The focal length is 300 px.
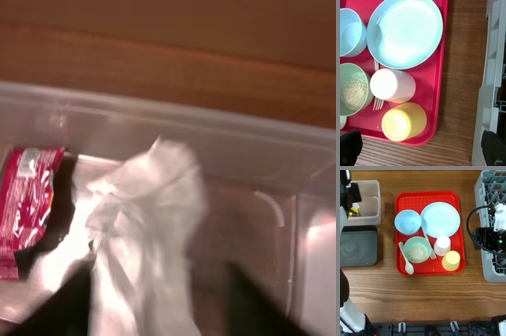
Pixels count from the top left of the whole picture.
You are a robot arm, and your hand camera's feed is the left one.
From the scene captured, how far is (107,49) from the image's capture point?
346mm

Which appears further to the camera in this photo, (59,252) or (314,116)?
(314,116)

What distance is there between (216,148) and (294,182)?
3.09 inches

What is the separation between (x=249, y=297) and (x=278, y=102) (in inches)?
10.65

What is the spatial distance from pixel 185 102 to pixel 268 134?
0.443 ft

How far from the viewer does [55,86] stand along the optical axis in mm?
333

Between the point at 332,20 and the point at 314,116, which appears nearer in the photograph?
the point at 332,20

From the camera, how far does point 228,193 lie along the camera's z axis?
0.280 metres

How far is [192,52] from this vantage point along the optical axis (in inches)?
13.26

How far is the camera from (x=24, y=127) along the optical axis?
0.265m

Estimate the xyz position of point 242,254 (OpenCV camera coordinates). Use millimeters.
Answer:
(64, 75, 263)

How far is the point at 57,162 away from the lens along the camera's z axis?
277mm

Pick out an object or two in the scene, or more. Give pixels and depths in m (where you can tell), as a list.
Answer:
- red wrapper (26,219): 0.250 m
- clear plastic tub (255,131)
- crumpled white tissue (144,214)

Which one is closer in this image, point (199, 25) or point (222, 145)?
point (222, 145)

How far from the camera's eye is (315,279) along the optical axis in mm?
212

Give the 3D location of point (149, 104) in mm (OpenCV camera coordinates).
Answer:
(-13, -43, 208)

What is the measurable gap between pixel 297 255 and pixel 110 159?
18.9 centimetres

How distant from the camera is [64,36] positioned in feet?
1.168
